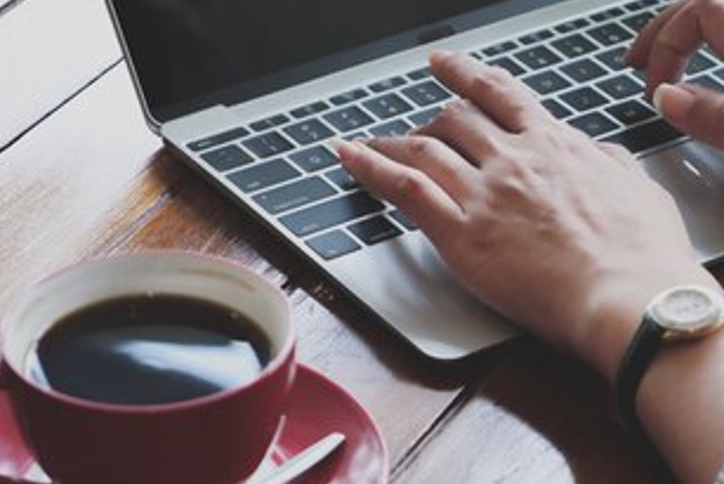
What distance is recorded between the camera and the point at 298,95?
40.8 inches

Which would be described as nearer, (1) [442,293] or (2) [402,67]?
(1) [442,293]

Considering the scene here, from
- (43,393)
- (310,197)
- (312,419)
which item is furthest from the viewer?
(310,197)

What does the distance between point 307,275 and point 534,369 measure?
136mm

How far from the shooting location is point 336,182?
969 mm

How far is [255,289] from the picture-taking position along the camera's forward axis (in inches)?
29.3

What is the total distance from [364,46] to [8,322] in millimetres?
409

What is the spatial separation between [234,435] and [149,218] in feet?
0.98

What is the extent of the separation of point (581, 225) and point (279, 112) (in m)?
0.22

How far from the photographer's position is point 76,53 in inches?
44.3

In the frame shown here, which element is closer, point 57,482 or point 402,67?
point 57,482

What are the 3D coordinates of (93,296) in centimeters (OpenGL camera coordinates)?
(-11, -2, -74)

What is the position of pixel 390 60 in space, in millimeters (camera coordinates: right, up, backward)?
(17, 107, -1069)

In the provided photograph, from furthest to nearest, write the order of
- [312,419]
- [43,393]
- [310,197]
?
1. [310,197]
2. [312,419]
3. [43,393]

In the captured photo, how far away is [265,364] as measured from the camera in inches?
28.8

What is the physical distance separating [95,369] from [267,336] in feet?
0.23

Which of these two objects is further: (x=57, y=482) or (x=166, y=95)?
(x=166, y=95)

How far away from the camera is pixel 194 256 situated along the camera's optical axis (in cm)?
76

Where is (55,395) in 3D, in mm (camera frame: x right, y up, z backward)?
(-113, -56, -677)

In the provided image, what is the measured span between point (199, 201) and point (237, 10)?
0.38 ft

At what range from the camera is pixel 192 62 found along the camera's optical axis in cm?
102

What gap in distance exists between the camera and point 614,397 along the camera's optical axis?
32.0 inches

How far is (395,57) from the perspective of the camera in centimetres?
107
